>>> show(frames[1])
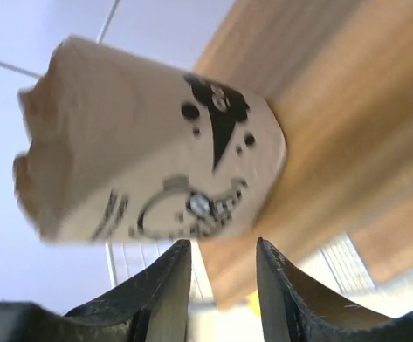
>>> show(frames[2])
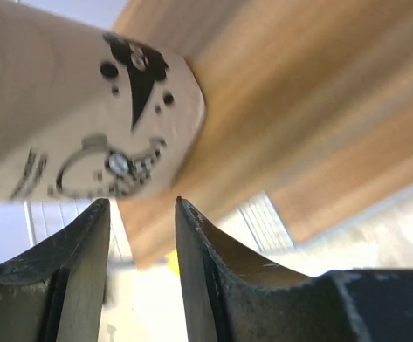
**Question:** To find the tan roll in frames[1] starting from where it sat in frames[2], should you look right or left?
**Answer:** right

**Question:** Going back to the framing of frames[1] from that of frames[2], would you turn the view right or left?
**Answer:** left

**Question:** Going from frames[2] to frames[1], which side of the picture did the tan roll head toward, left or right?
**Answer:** right

